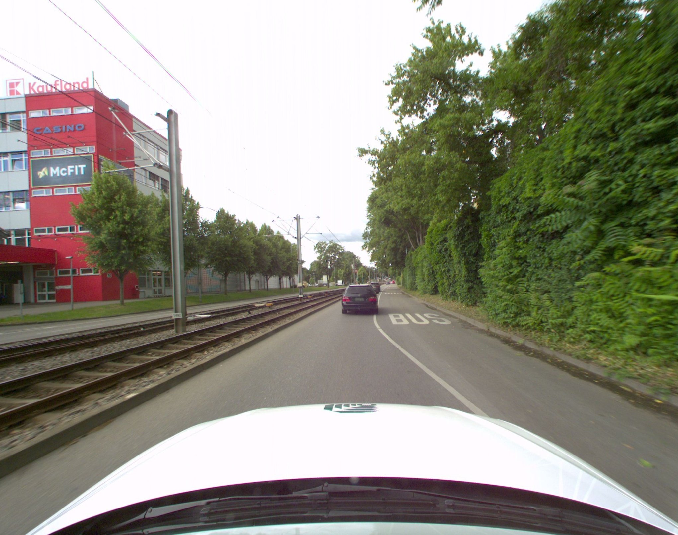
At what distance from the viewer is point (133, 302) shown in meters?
31.4

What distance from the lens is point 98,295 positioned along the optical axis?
34310 millimetres

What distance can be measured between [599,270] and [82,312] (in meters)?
31.3

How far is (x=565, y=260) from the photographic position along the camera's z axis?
21.9 ft

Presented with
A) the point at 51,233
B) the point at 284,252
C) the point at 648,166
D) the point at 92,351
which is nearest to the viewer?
the point at 648,166

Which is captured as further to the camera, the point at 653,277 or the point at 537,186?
the point at 537,186

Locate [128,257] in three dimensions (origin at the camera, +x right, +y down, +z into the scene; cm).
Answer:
(-1773, -81, 2754)

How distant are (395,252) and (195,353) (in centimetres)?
4021

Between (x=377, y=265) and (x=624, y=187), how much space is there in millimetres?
63155

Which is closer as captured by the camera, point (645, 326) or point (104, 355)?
point (645, 326)

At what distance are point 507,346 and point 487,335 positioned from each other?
151 centimetres

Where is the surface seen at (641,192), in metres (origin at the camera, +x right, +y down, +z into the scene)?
(4.43, -1.07, 4.66)

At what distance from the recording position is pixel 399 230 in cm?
4685

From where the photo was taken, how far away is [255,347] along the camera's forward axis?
24.9ft

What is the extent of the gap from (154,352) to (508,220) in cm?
1002

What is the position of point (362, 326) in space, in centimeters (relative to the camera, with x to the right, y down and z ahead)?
(81, 203, 1106)

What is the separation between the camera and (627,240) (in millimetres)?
4843

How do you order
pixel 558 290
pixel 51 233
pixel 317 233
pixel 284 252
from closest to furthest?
pixel 558 290 → pixel 317 233 → pixel 51 233 → pixel 284 252

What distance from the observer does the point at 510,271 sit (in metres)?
9.01

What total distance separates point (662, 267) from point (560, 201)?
181 cm

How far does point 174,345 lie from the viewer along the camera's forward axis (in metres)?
8.47

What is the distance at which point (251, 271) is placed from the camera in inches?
2160

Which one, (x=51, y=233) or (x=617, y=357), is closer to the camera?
(x=617, y=357)
